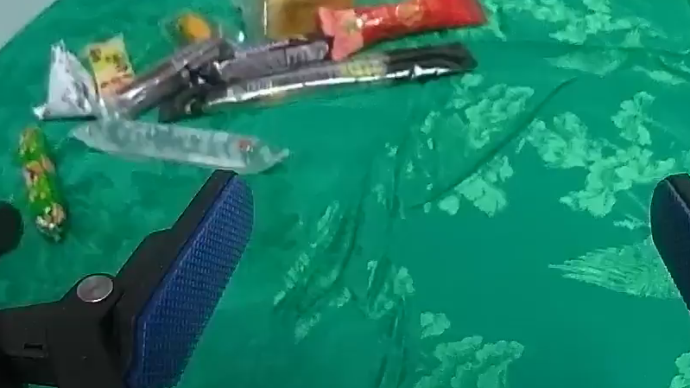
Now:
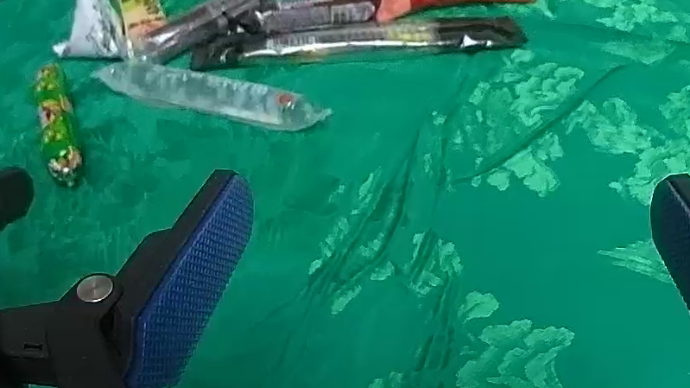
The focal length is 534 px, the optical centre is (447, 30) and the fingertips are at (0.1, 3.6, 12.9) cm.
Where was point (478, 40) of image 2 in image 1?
[429, 68]
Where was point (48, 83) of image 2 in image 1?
[30, 145]
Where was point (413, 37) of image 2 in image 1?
[365, 72]
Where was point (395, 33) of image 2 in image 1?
[348, 70]
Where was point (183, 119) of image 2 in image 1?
[154, 170]
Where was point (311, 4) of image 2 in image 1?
[267, 50]
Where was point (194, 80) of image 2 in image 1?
[162, 133]
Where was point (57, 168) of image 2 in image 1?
[44, 225]
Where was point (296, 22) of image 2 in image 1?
[253, 69]
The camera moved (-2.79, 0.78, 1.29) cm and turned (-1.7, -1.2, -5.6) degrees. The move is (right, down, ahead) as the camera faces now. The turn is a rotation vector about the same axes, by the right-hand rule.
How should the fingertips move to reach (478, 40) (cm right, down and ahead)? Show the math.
In image 1: (429, 68)
Lens distortion: small
With the camera's turn undone = (429, 68) rotated by (1.7, 1.2, 5.6) degrees = (437, 51)
Disparity in x = 437 - 478 = -41 px
Pixels from centre = 437 - 447 = -10 px
Depth = (focal length * move right - pixels from centre * move ahead) / disparity = (534 * (-2.79) - (-10) * 1.29) / (-41) = (-1489.86 - (-12.9)) / (-41) = -1476.96 / (-41) = 36.0 cm
Right of the camera = (x - centre x) * depth / focal length = (478 - 447) * 36.0 / 534 = 2.1 cm
Down from the camera = (y - centre y) * depth / focal length = (40 - 30) * 36.0 / 534 = 0.7 cm
Offset = (right, down, depth) - fingertips = (2.1, 0.7, 36.0) - (0.1, 3.6, 12.9) = (2.0, -2.9, 23.1) cm
Between the fingers? no
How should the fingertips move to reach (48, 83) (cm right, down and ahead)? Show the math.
In image 1: (30, 145)
Lens distortion: too large to triangulate
Depth by eye: about 24.5 cm
Right of the camera: about -23.1 cm
Down from the camera: about 3.1 cm
Offset = (right, down, depth) - fingertips = (-23.1, 3.1, 24.5) - (0.1, 3.6, 12.9) = (-23.2, -0.5, 11.6) cm
Between the fingers? no
